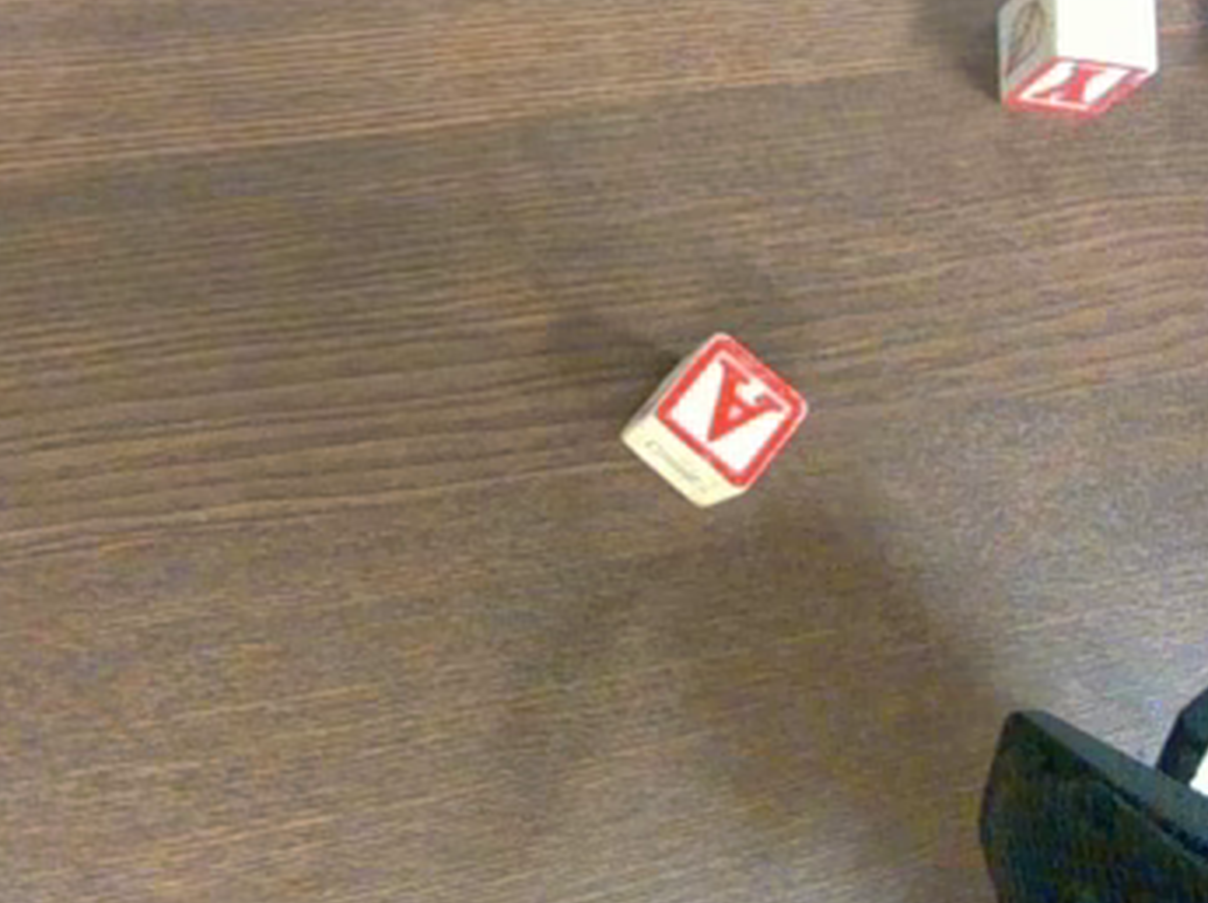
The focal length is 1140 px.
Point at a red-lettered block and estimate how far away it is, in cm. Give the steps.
Location: (719, 418)
Opposite edges: (670, 479), (764, 366)
Apparent size = sqrt((764 - 670)**2 + (479 - 366)**2) = 147 px
Physical size ~ 3.7 cm
Depth = focal length * physical size / apparent size = 1140 * 3.7 / 147 = 28.7 cm
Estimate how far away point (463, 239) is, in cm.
31.9
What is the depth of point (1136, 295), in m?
0.334
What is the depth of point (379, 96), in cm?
32.7
